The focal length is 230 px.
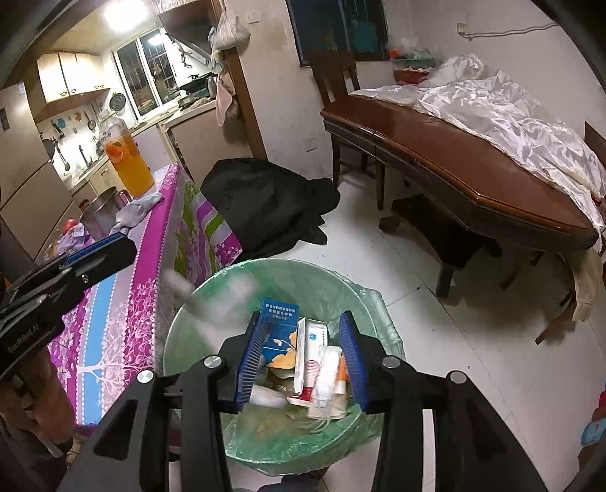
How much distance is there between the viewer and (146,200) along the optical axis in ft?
1.50

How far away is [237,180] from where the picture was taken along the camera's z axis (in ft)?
4.53

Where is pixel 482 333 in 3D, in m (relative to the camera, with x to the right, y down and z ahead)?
(0.795, 0.330, 0.765)

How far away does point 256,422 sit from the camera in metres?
0.24

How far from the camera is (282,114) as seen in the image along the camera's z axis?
4.190ft

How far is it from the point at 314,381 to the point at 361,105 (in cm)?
81.5

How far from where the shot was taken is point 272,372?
0.957ft

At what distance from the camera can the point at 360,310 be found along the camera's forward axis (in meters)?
0.24

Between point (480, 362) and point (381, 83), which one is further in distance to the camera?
point (381, 83)

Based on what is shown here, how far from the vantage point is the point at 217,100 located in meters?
1.16

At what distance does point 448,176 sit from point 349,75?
4.527 feet

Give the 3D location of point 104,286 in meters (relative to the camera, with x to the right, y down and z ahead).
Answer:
(-0.391, 0.055, 0.333)

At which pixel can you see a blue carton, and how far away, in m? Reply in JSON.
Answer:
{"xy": [278, 322], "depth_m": 0.329}

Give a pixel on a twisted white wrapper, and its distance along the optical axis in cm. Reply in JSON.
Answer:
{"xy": [327, 372], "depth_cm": 27.4}

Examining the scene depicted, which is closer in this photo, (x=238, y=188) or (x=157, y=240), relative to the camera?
(x=157, y=240)

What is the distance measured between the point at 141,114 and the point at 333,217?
330.9cm

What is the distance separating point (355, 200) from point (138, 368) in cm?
150.5

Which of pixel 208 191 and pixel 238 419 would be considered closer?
pixel 238 419

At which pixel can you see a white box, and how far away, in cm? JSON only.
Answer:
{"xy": [312, 347], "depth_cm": 30.5}

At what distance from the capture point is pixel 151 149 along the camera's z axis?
233.9cm
